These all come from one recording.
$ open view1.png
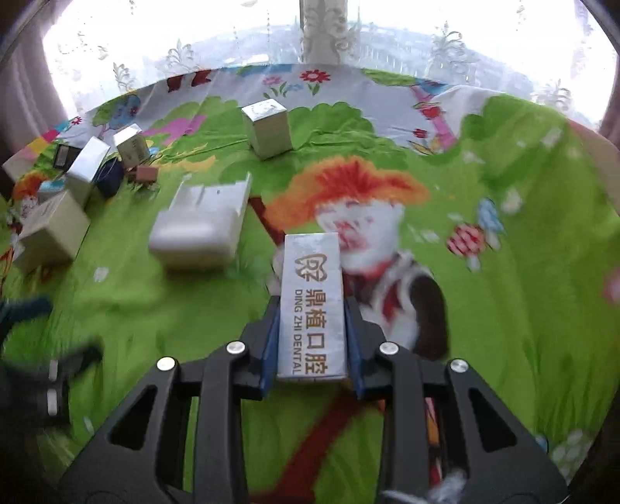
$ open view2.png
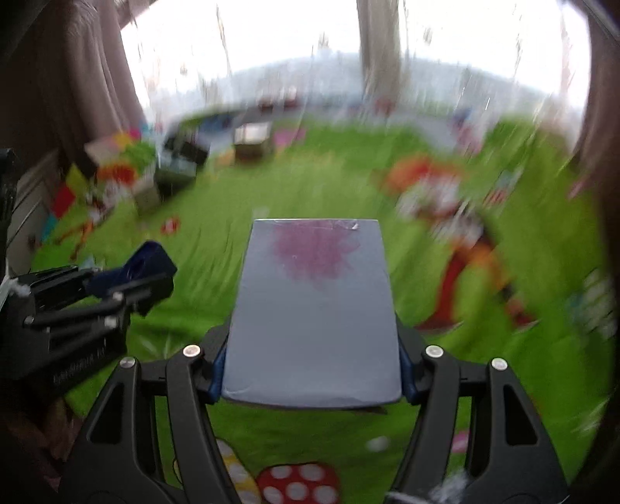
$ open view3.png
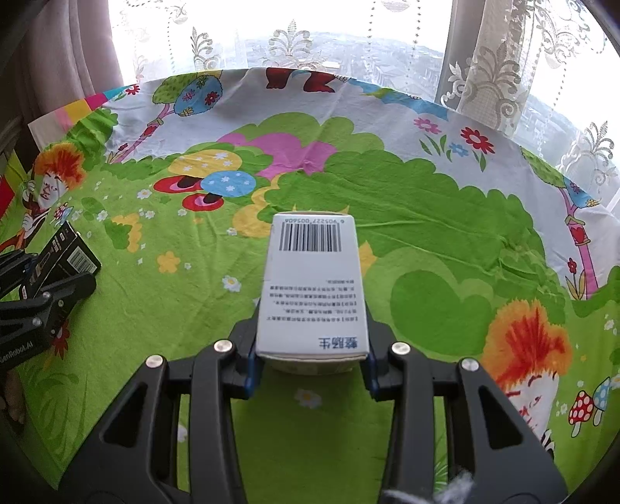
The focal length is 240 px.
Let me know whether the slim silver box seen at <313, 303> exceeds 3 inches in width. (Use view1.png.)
no
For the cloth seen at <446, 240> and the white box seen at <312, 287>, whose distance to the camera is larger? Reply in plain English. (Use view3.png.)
Out of the cloth seen at <446, 240> and the white box seen at <312, 287>, the one further from the camera is the cloth.
